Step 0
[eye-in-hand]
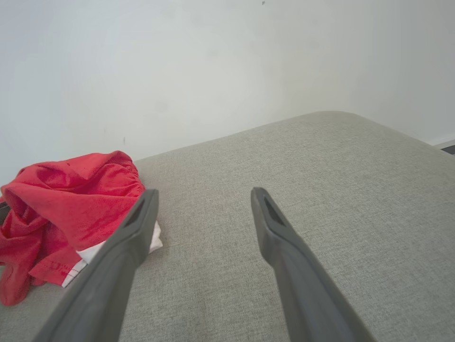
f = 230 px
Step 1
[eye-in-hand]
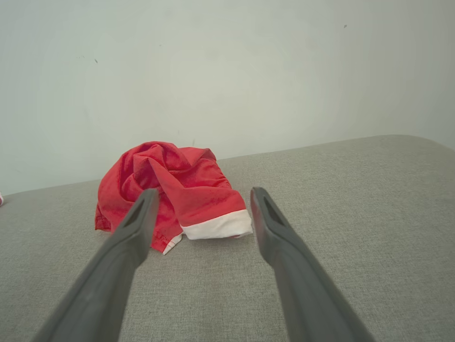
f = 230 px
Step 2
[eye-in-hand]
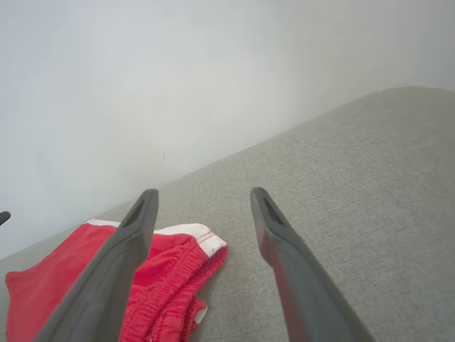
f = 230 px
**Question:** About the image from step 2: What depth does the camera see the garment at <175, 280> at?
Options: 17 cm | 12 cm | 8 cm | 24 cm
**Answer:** 17 cm

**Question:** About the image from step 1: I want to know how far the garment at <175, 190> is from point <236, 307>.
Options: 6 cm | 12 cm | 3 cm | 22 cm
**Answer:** 12 cm

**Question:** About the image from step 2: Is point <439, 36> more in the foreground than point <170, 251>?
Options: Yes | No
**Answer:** No

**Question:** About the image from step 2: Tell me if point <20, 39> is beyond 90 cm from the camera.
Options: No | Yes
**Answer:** No

